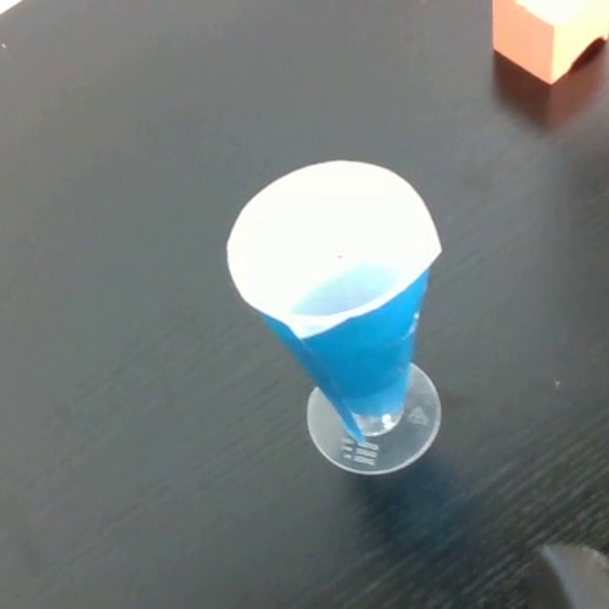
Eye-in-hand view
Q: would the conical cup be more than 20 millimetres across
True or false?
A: true
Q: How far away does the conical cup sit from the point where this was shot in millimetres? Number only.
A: 253
